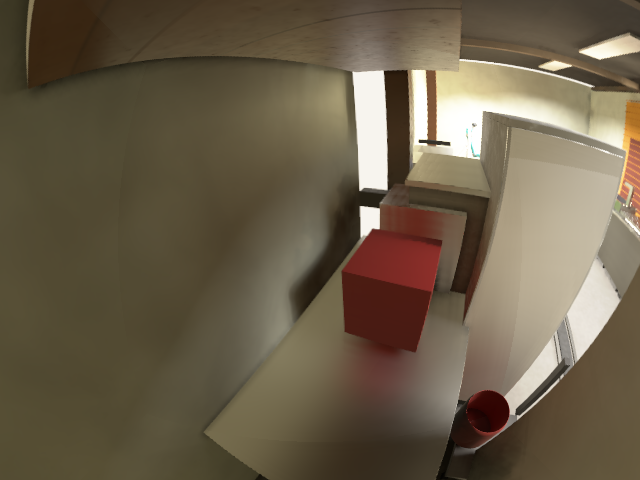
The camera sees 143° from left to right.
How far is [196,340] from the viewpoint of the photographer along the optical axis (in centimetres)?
72.4

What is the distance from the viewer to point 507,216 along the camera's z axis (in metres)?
0.789

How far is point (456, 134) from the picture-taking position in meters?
5.250

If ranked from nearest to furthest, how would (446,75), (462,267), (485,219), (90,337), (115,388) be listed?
(90,337)
(115,388)
(485,219)
(462,267)
(446,75)

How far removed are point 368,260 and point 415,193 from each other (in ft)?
1.520

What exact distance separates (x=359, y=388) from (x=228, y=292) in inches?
25.48

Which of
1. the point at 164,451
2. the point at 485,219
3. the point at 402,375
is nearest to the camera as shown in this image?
the point at 164,451

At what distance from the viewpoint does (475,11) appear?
1531 mm

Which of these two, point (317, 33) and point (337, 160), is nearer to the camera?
point (317, 33)

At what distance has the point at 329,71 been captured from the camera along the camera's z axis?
1.137m

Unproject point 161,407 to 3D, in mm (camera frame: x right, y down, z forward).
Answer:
(-511, 540, 593)

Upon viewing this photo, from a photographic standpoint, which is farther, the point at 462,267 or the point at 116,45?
the point at 462,267

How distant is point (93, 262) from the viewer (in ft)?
1.367

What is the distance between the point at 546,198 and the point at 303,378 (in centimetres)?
120.9

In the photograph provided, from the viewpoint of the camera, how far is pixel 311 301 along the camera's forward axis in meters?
1.408

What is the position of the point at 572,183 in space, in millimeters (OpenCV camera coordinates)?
(905, -202, 587)

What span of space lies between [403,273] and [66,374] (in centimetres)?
108.6

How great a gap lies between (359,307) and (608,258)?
4.328 metres

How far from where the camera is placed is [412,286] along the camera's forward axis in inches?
32.72

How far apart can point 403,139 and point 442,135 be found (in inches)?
200.07

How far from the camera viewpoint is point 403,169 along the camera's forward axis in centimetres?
154.8

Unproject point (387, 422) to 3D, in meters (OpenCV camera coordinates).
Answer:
(0.254, 0.686, 0.775)

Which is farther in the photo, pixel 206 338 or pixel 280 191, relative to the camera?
pixel 280 191
